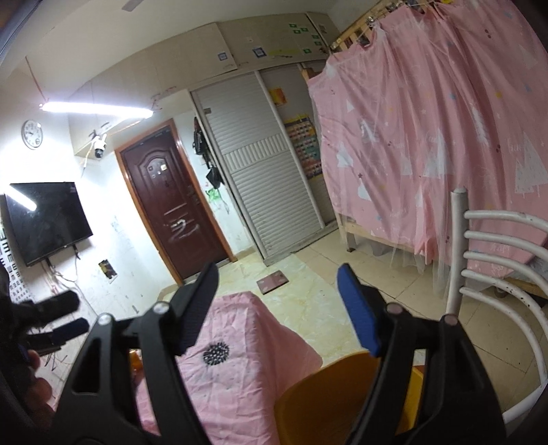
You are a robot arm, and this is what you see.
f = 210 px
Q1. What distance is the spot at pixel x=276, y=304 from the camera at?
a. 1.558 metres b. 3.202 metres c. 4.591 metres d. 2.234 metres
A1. a. 1.558 metres

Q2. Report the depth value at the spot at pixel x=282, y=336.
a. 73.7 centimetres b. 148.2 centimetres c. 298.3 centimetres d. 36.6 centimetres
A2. d. 36.6 centimetres

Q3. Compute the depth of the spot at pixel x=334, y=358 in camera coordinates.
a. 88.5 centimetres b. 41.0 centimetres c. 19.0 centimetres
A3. a. 88.5 centimetres

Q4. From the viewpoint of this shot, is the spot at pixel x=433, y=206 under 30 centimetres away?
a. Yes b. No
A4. b. No

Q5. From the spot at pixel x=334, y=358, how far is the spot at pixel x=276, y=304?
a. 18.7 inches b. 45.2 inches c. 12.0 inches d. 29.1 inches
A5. d. 29.1 inches

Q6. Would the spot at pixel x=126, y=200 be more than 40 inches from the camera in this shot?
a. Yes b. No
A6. a. Yes

